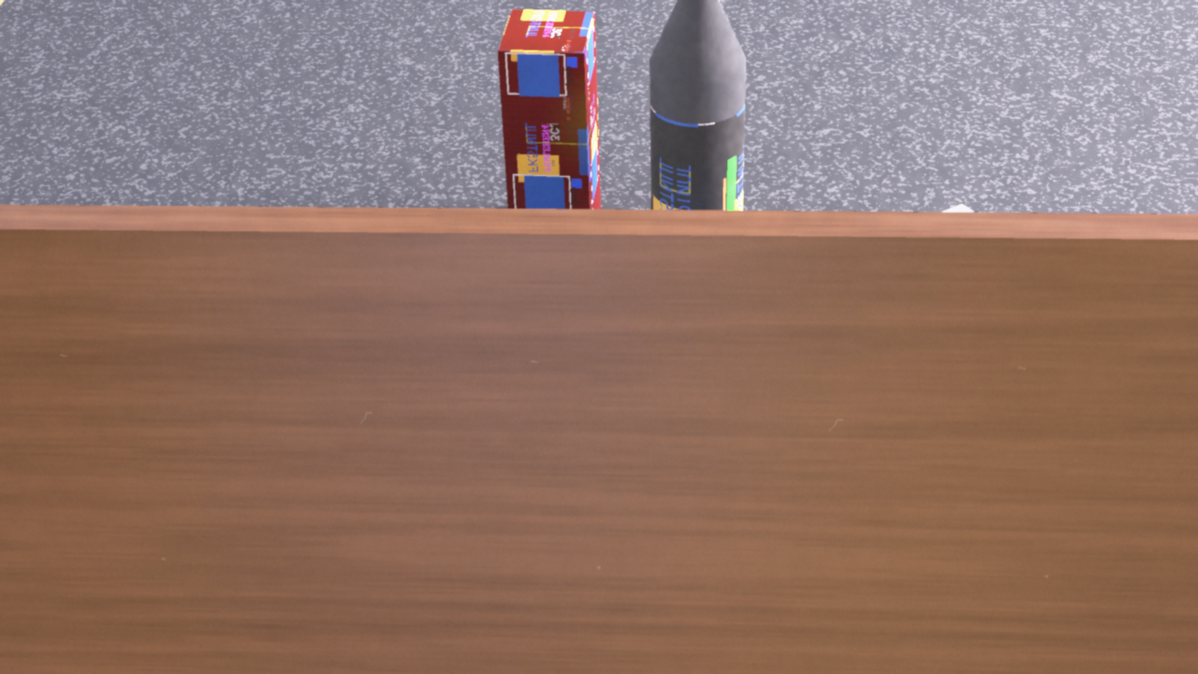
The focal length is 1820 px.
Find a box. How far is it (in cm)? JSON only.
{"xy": [550, 109], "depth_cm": 147.3}
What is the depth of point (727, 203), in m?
1.476
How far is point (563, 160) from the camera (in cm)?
150.0
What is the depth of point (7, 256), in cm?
79.7
